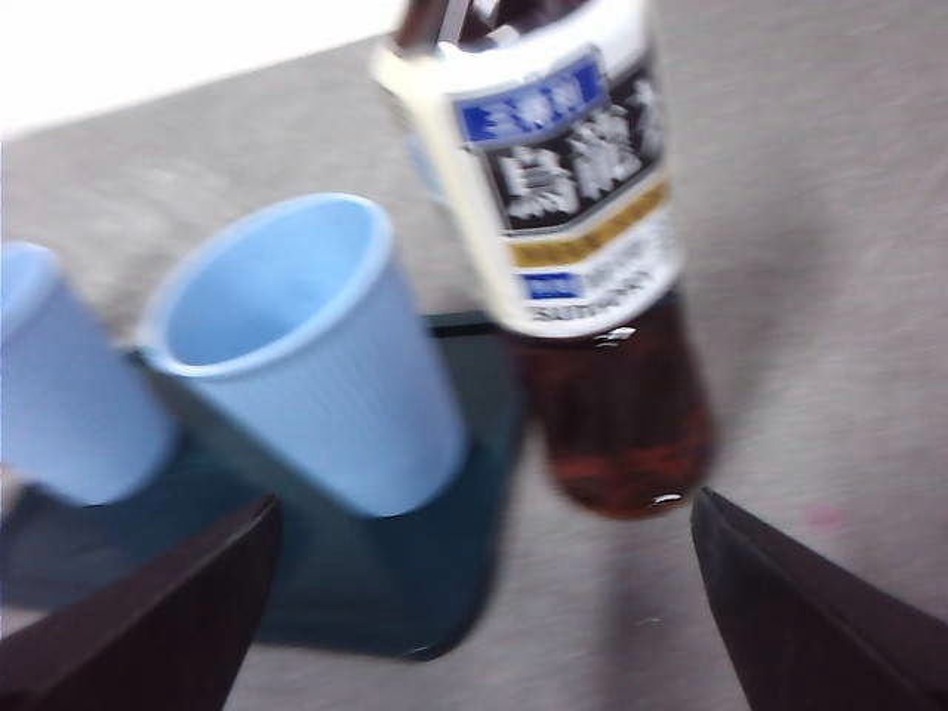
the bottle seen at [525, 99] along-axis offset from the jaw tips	3 cm
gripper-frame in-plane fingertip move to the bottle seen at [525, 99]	1 cm to the right / 7 cm up
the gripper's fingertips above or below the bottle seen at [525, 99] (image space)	below
